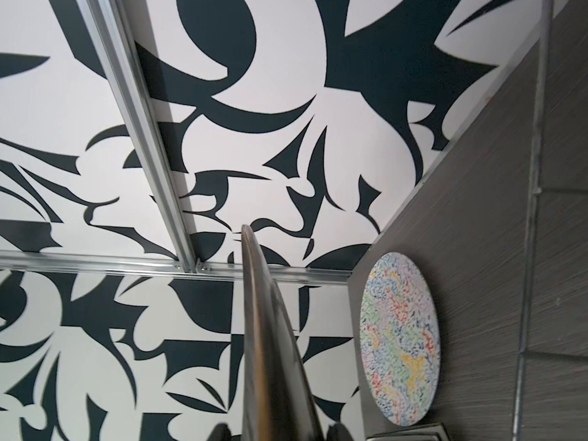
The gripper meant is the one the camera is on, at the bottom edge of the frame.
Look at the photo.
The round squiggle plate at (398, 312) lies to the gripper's right.
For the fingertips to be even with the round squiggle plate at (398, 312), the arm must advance 35 cm.
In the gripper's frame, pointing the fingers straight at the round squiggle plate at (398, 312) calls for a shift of 20 cm right and 20 cm down.
